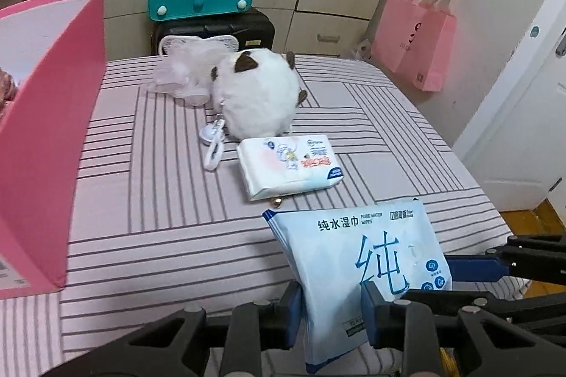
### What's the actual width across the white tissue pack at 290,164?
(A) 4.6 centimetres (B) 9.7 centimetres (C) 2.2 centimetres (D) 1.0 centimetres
A

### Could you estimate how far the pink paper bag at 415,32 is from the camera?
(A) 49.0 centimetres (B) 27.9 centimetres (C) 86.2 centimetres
C

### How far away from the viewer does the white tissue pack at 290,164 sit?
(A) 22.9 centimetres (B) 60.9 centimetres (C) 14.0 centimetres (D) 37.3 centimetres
A

